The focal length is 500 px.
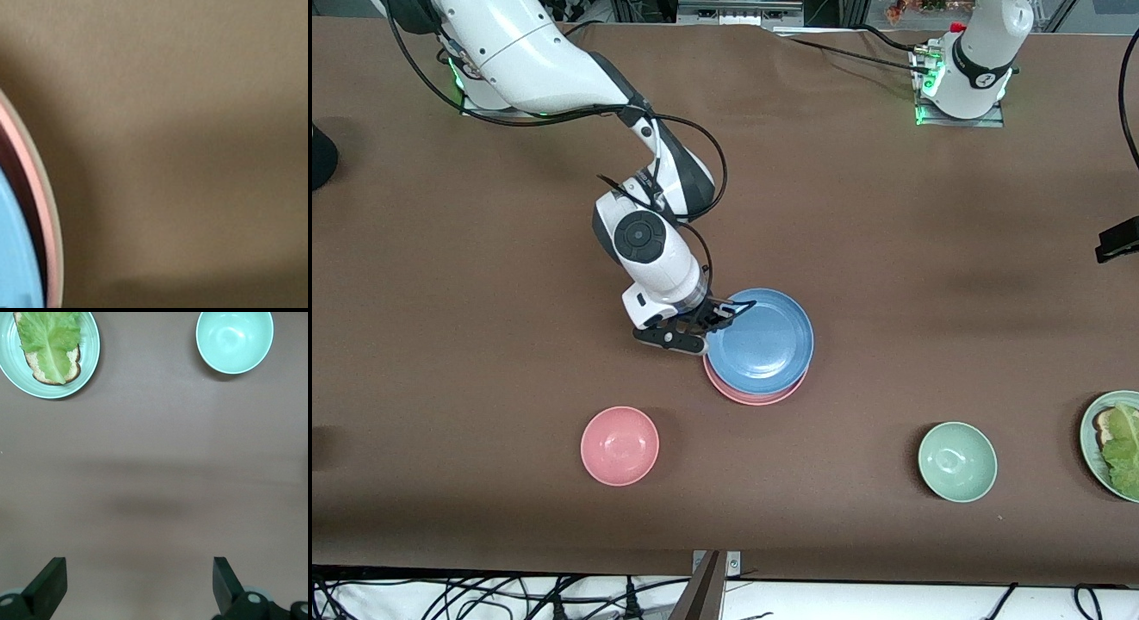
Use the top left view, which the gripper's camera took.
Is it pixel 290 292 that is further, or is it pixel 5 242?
pixel 290 292

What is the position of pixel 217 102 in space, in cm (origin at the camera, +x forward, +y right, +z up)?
(18.5, 2.2, 1.8)

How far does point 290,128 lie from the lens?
0.185 meters

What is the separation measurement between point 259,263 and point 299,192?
1.15 inches

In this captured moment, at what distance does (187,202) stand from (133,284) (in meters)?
0.039

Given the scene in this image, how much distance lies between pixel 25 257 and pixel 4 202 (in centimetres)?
2.0

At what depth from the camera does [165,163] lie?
0.620 feet

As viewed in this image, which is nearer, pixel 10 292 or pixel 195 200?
pixel 10 292

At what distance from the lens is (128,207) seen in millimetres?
192

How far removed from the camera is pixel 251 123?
0.185m

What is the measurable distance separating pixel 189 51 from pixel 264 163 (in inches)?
1.88

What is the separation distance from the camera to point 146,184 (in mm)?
190

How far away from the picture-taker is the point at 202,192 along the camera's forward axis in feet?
0.622

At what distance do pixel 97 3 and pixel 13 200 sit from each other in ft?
0.257

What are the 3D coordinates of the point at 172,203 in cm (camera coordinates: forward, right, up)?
(19.1, 0.6, -1.8)

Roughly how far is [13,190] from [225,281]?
8.5 cm

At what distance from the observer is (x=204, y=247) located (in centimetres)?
19.2

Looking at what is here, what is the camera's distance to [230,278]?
7.58 inches

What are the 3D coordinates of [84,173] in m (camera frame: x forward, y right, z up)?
(0.191, -0.026, -0.007)

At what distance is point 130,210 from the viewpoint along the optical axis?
192 mm

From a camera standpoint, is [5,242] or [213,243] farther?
[213,243]
